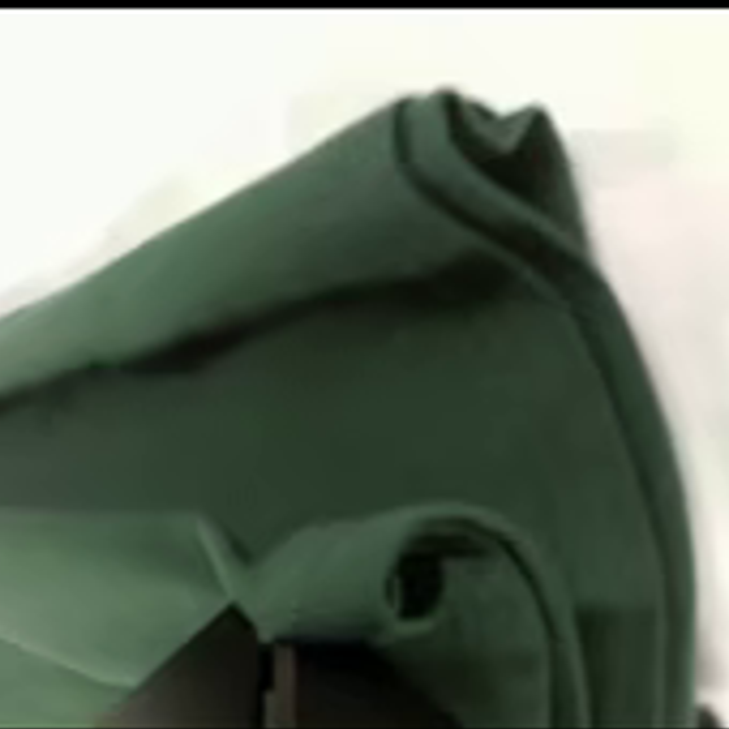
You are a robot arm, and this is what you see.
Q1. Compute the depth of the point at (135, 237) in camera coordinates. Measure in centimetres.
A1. Maybe 26.4 centimetres.

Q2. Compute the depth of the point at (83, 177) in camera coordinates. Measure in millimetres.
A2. That's 273 millimetres.

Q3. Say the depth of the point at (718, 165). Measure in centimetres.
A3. I'd estimate 16.0 centimetres.

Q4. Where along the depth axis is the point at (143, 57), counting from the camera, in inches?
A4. 9.6 inches, roughly.

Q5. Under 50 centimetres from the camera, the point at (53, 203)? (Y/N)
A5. Y

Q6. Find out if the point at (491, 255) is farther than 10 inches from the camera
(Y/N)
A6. N

